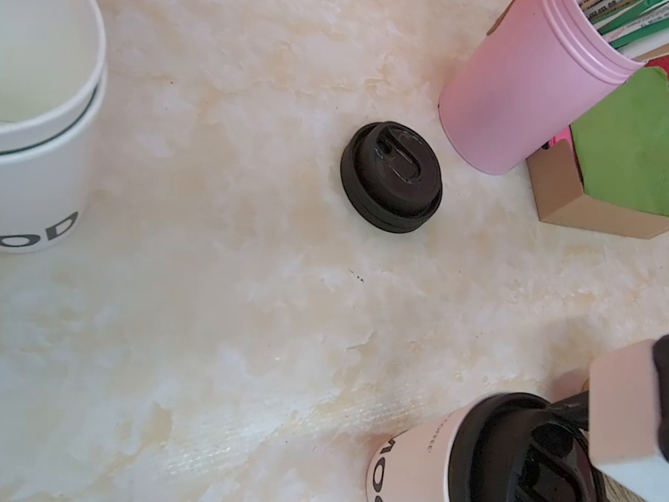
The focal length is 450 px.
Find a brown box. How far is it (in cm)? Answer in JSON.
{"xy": [564, 206], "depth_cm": 45.4}
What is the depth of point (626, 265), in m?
0.538
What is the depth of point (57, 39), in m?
0.194
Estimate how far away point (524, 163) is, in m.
0.495
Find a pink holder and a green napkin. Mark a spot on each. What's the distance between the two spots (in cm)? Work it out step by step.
Pink holder: at (541, 70), depth: about 35.2 cm
Green napkin: at (635, 170), depth: about 53.5 cm
Gap in the image plane: about 17.1 cm
Depth gap = 53.5 - 35.2 = 18.3 cm
Total distance = sqrt(gap in the image plane^2 + depth gap^2) = sqrt(17.1^2 + 18.3^2) = 25.0 cm
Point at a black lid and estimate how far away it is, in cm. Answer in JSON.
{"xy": [390, 173], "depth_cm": 35.2}
